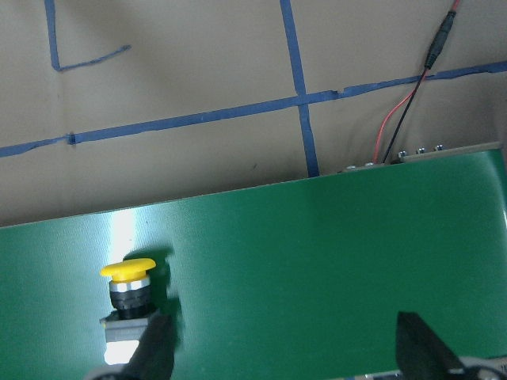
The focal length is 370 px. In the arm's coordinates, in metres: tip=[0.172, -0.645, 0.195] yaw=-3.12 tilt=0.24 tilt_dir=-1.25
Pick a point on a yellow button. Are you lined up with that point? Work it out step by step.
Yellow button: at (129, 271)
Spot straight below the gripper: (283, 288)
Error right in the picture ≈ -0.115 m
Error up in the picture ≈ 0.014 m
Picture right, in the arm's axes = (cos(yaw), sin(yaw)) = (cos(-3.12), sin(-3.12)) = (-1.000, -0.022)
Picture up, in the arm's axes = (-sin(yaw), cos(yaw)) = (0.022, -1.000)
Move = error right × picture right + error up × picture up = -0.115 × (-1.000, -0.022) + 0.014 × (0.022, -1.000) = (0.115, -0.011) m
New position = tip + move = (0.172, -0.645) + (0.115, -0.011) = (0.287, -0.656) m
Length of the move = √(0.115² + (-0.011)²) = 0.116 m
Lined up (within 0.02 m)? 0.116 ≥ 0.02, so no
